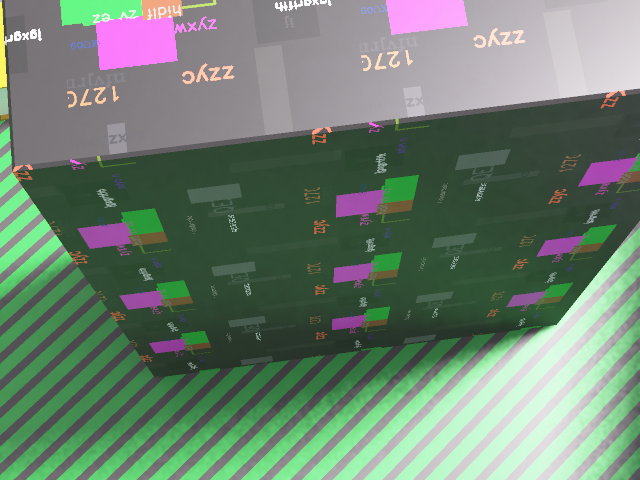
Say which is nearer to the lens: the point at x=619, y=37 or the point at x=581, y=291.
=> the point at x=619, y=37
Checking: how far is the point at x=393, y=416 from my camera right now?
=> 45.1 cm
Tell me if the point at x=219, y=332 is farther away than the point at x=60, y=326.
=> no
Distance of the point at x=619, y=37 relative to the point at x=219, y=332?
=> 19.0 cm
